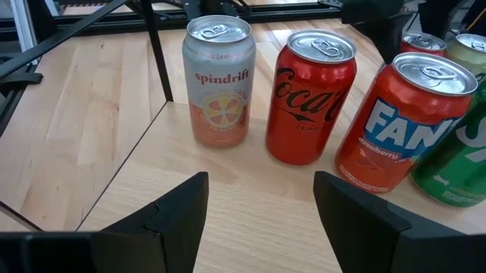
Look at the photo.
- In a left-right flipped copy of this picture, which side would the Spindrift can near (219, 79) be on relative to the Coca-Cola can near (311, 94), right or left?
- Right
- To swap the Spindrift can near (219, 79) and the green can near (456, 159), which way should someone at the camera slide the green can near (456, 159), right or left?
- Left
- When shrinking the frame from the left edge only, which survives the crop longest, the Coca-Cola can near (311, 94) or the green can near (456, 159)?
- The green can
